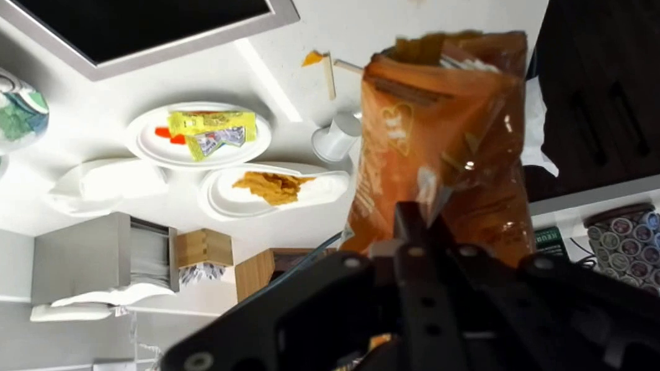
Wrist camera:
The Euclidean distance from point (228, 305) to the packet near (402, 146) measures 103.9 cm.
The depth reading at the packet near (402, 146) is 15.9 cm.
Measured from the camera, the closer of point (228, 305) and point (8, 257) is point (8, 257).
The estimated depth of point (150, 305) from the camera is 87.9 cm.
